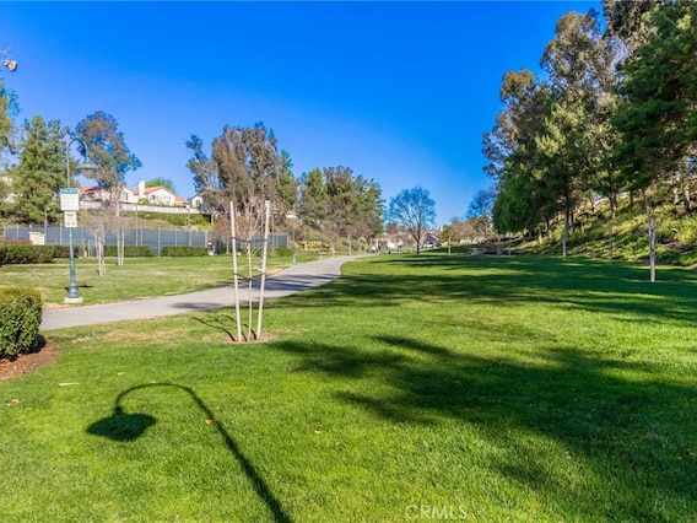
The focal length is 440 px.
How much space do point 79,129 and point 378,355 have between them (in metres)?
66.7

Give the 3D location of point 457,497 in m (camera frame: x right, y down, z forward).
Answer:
(0.61, 1.31, 2.43)

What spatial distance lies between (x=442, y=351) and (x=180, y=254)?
4508 cm

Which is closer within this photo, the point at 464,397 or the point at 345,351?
the point at 464,397

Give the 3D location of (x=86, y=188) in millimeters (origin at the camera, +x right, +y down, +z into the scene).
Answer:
(-36103, -10068, 62178)

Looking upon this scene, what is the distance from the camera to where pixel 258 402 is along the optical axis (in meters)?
4.11

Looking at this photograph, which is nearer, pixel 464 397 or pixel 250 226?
pixel 464 397

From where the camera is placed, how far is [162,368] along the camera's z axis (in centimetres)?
536

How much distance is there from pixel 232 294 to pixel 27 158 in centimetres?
5382

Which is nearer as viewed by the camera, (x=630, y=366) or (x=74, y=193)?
(x=630, y=366)

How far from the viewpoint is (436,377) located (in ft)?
15.2

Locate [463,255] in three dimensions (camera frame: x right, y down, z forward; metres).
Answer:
(11.59, -0.55, 44.07)

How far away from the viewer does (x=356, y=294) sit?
13155mm

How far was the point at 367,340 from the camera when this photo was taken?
21.4 ft

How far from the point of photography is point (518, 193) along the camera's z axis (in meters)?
43.9

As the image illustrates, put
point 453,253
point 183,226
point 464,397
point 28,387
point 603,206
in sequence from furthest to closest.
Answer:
point 183,226 → point 453,253 → point 603,206 → point 28,387 → point 464,397

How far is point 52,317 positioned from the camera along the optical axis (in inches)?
377

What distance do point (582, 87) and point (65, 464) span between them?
45.5m

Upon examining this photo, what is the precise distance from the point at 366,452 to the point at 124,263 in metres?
33.5

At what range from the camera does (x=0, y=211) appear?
49867mm

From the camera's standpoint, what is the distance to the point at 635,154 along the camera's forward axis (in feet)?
69.7

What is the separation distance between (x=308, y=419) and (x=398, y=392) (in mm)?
1004

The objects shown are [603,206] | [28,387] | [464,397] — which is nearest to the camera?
[464,397]
